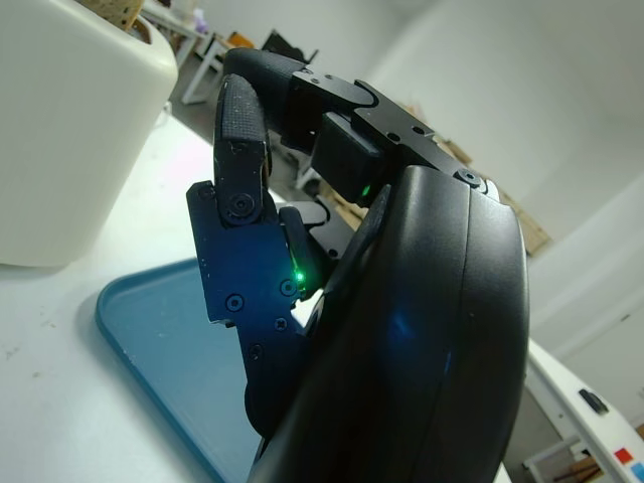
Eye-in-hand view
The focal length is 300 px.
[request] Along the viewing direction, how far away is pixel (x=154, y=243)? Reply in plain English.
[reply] It's 1.0 feet away.
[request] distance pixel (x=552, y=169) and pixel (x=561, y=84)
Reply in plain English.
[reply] Looks like 2.8 feet.
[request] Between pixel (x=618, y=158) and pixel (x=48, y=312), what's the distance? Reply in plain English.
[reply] Looks like 13.9 feet.
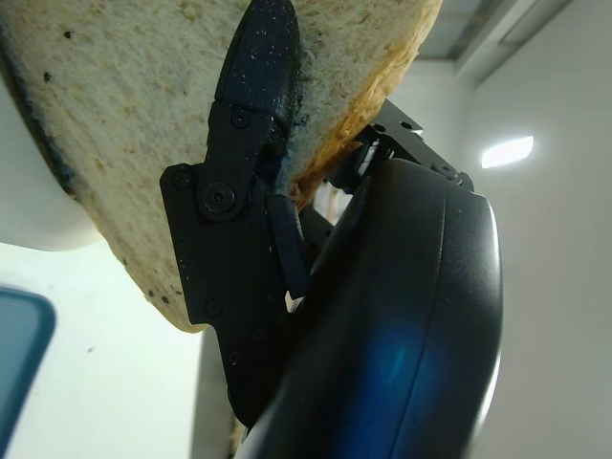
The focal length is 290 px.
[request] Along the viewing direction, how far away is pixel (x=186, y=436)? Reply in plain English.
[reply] It's 2.0 feet away.
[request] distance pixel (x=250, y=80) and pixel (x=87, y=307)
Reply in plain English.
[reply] Looks like 1.2 feet.
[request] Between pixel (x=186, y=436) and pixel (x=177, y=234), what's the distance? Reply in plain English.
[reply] Looks like 2.3 feet.
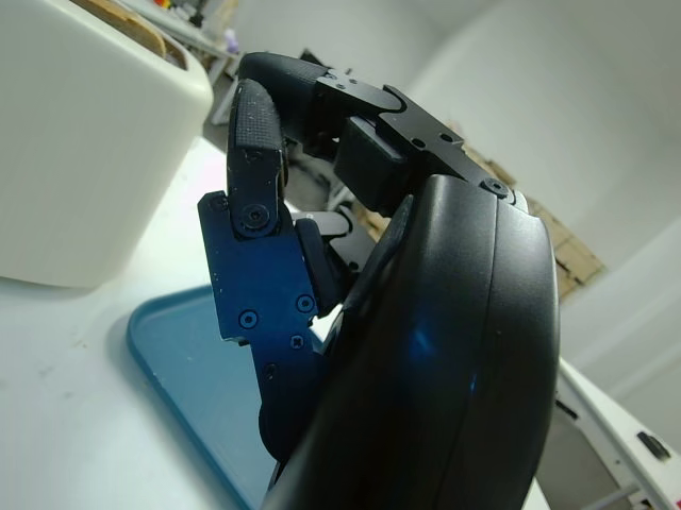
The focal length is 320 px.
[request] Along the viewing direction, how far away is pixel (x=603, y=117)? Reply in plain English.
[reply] It's 9.7 feet away.
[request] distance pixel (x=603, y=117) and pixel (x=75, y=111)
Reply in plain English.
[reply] Looks like 13.4 feet.
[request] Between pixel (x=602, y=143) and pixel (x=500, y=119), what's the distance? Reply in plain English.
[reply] Looks like 3.2 feet.
